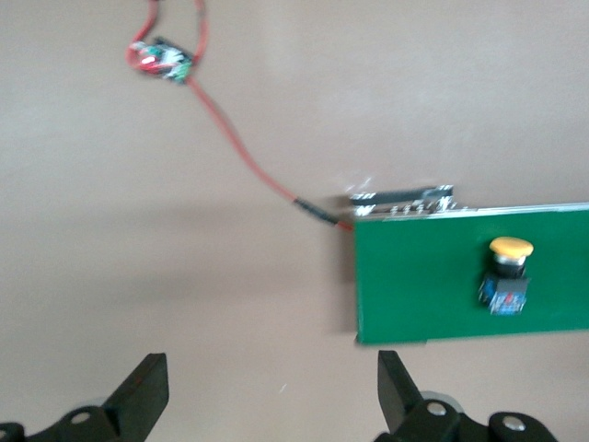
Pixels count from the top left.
[request] Where does the yellow button located at (510, 248) sit laterally compared with the fingertips in centimetres? No need to be exact. Say it as you would aloud.
[reply] right: twenty-four centimetres
[request] How far does the arm still need to advance before the fingertips are even with the yellow button located at (510, 248) in centimetres? No need to be exact. Say it as you would aloud.
[reply] twenty-two centimetres
